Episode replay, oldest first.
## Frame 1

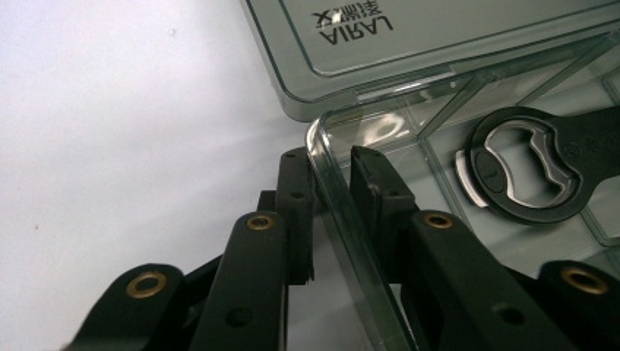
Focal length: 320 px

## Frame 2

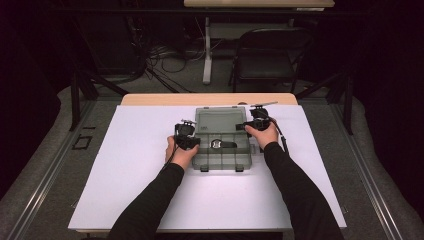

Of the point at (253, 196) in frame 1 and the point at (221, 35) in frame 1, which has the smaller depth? The point at (253, 196) in frame 1.
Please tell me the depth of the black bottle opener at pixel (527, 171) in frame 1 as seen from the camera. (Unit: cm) 12.4 cm.
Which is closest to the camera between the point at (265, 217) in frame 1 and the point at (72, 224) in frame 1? The point at (265, 217) in frame 1.
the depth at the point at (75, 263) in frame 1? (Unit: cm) 9.8 cm.
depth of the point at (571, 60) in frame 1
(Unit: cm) 10.5 cm.
